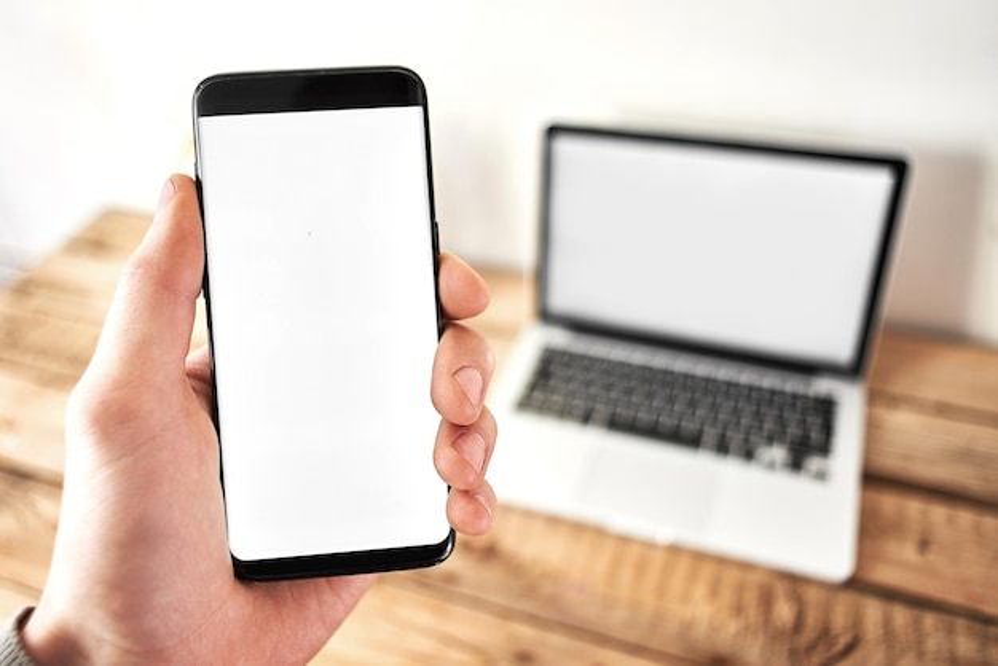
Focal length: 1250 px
What is the longest measurement of the laptop keyboard?
About 0.26 m.
Need the laptop screen at (716, 244)'s length.
About 0.29 m.
Can you tell how far the laptop screen at (716, 244) is from the camera?
About 1.08 m.
Could you estimate how far the laptop keyboard is from the camera?
About 1.07 m.
